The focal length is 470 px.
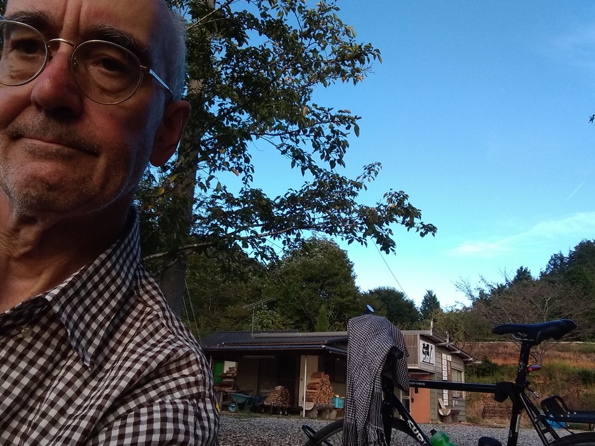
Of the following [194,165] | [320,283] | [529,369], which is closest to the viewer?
[529,369]

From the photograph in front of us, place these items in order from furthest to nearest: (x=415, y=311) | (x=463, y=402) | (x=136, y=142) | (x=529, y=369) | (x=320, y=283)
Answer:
(x=415, y=311), (x=320, y=283), (x=463, y=402), (x=529, y=369), (x=136, y=142)

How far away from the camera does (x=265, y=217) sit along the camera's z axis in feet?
15.1

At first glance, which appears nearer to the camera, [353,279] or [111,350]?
[111,350]

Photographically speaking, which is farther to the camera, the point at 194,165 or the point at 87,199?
the point at 194,165

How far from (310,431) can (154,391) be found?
9.24 feet

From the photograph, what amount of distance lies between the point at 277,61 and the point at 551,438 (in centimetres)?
388

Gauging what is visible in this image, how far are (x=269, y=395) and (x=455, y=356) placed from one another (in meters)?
11.4

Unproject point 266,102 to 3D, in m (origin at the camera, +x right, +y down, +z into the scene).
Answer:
(-0.29, -1.14, 4.39)

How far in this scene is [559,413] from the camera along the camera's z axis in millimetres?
2653

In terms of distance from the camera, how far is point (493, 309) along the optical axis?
25.5 metres

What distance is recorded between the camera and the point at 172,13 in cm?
120

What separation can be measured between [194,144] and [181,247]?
38.3 inches

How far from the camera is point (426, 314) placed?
46.1 meters

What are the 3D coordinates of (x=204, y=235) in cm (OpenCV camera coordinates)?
(-92, 12, 462)

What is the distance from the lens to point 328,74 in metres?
5.24

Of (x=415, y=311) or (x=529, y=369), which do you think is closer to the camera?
(x=529, y=369)

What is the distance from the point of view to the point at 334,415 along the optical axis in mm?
17151

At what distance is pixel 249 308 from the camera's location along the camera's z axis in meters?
28.5

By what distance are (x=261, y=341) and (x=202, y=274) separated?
13077mm

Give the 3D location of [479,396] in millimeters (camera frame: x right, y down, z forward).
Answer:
(7404, 7055, 18984)

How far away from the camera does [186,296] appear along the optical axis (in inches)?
414

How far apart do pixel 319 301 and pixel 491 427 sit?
57.5 feet
